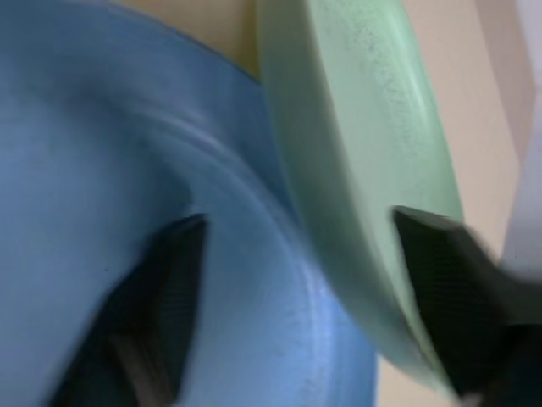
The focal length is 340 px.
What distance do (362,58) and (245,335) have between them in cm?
15.6

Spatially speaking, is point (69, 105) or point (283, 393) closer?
point (69, 105)

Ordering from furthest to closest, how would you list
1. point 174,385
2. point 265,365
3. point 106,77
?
point 265,365
point 106,77
point 174,385

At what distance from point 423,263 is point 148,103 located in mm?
88

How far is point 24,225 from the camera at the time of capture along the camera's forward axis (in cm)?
8.1

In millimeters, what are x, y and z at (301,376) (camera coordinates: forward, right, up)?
(133, 14, -70)

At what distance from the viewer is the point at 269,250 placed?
131 mm

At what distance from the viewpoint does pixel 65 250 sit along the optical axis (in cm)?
8.7

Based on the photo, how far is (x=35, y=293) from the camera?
3.21 inches

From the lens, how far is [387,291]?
0.271 ft

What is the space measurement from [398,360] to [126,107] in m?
0.103

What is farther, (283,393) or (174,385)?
(283,393)

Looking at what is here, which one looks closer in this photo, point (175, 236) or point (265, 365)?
point (175, 236)

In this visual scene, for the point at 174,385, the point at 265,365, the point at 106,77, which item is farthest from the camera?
the point at 265,365

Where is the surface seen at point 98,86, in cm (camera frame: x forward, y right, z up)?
(8.9, -4.5, 3.1)

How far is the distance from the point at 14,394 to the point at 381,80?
211 mm

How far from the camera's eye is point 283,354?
0.129 metres

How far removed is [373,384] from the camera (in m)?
0.139

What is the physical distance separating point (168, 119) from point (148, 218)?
0.031 metres

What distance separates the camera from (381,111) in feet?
0.648

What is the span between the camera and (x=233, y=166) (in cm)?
12.0

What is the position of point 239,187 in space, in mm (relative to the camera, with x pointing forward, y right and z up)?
(123, -10, 6)

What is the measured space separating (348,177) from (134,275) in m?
0.053
